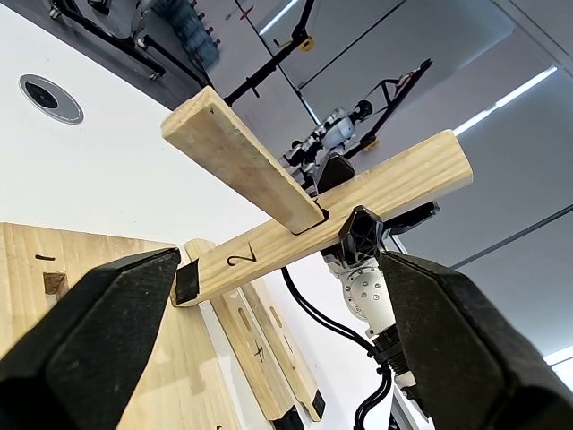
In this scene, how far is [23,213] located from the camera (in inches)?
7.89

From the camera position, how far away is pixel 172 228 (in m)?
0.331

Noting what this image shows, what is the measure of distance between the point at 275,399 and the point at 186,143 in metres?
0.274

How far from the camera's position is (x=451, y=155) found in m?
0.177

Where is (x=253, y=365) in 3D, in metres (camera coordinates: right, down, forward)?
(-0.035, 0.140, 0.293)

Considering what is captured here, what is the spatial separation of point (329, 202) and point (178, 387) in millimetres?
174

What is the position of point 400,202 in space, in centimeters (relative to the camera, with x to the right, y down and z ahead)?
(7.7, -2.1, 18.3)

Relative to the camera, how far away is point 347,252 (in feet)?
0.652

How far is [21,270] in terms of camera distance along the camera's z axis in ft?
0.518

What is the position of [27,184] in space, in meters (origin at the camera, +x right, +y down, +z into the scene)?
(-0.205, -0.040, 0.214)

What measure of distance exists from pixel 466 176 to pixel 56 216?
30.4 centimetres

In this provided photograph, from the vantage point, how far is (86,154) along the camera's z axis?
281mm

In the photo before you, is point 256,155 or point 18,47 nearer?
point 256,155

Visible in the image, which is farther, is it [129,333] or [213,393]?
[213,393]

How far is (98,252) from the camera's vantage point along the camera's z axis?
0.205m

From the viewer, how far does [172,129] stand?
10.1 centimetres

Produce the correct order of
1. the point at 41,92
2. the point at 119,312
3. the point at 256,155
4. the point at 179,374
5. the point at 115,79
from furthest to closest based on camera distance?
1. the point at 115,79
2. the point at 41,92
3. the point at 179,374
4. the point at 256,155
5. the point at 119,312

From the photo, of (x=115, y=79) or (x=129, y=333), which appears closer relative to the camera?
(x=129, y=333)

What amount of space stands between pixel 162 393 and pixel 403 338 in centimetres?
17.7

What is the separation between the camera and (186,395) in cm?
20.0

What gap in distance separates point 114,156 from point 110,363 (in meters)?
0.323

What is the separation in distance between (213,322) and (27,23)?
40.6 centimetres

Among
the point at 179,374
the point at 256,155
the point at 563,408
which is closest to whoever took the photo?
the point at 563,408
